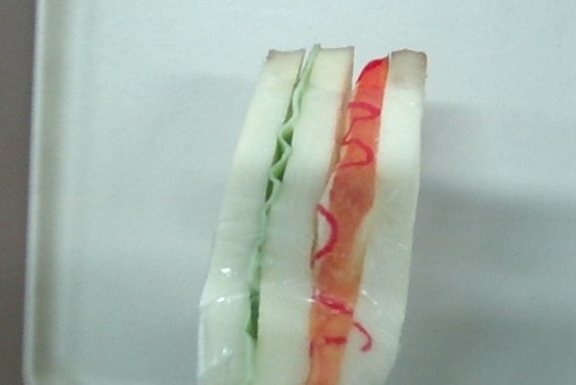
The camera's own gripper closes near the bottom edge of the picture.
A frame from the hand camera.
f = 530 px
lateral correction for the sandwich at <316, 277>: right 0.7 cm
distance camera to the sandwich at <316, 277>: 12.1 cm
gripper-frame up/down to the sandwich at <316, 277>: up 4.1 cm
